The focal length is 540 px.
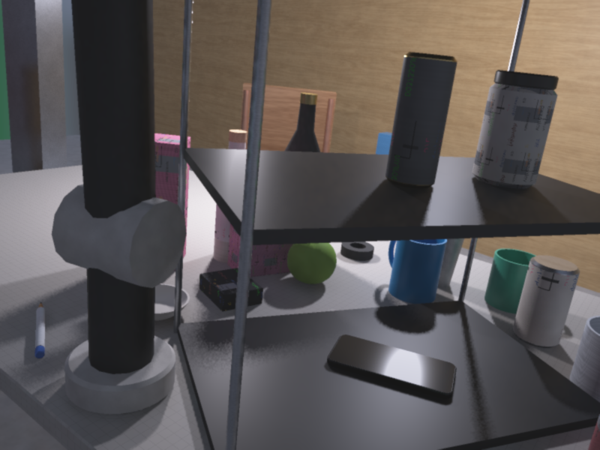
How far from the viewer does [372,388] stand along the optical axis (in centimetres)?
61.8

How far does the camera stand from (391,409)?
0.584 metres

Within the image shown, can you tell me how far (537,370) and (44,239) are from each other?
2.736ft

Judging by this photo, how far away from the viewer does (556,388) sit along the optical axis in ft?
2.157

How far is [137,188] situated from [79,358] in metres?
0.211

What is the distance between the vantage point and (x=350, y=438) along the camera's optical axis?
0.534 metres

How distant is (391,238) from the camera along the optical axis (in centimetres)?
42.8

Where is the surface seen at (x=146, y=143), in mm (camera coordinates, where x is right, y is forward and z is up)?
(-142, 497, 76)

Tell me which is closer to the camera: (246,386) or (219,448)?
(219,448)

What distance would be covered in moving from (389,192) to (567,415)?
0.337 meters

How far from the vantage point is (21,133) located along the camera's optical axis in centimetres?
199.6

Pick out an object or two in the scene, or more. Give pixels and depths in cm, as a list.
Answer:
- pen (40,332): 66.0 cm
- box (226,289): 79.2 cm
- mug (507,279): 86.8 cm

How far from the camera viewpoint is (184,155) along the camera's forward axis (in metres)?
0.635

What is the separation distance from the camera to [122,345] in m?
0.548

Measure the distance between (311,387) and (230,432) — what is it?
19.2cm

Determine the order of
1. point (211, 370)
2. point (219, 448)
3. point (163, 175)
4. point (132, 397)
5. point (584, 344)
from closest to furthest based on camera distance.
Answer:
point (219, 448)
point (132, 397)
point (211, 370)
point (584, 344)
point (163, 175)

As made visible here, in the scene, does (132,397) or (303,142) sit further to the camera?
(303,142)

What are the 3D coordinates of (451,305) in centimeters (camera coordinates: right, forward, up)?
(24.2, 85.4, -12.9)
